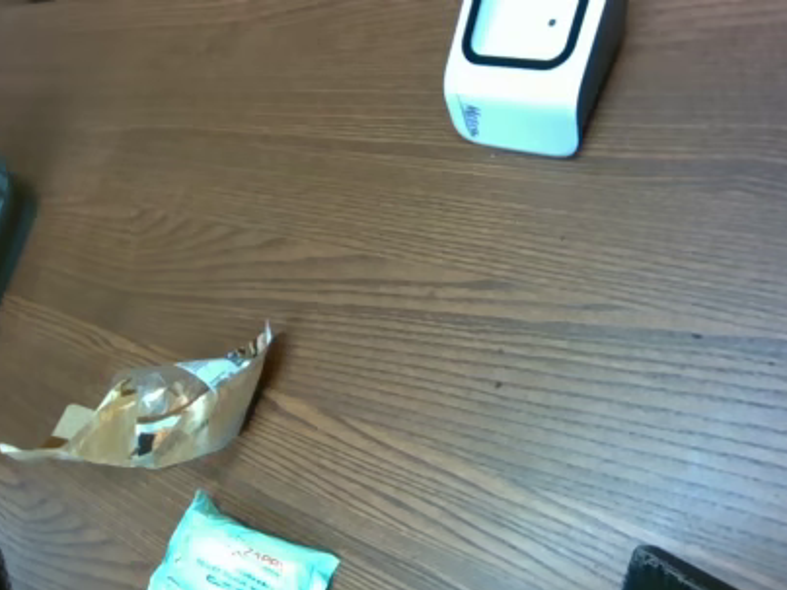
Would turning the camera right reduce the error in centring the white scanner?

yes

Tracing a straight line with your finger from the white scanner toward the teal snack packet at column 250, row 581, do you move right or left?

left

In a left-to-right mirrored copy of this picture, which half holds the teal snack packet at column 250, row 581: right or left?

right

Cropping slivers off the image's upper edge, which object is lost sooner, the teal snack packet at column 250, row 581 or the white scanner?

the white scanner

